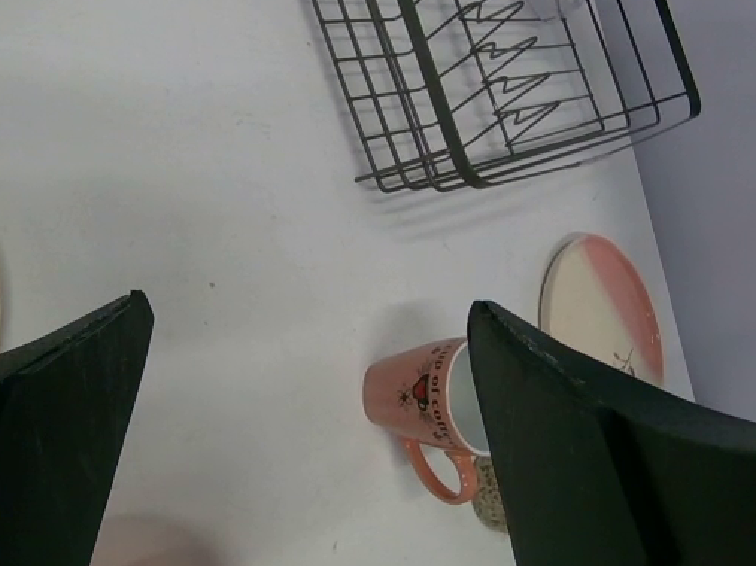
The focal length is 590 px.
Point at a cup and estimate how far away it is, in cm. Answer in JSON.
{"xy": [419, 393], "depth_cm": 34.2}
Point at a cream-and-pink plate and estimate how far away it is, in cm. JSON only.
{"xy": [595, 303], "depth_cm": 59.1}
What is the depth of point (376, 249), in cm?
43.4
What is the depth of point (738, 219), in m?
0.684
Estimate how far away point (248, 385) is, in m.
0.349
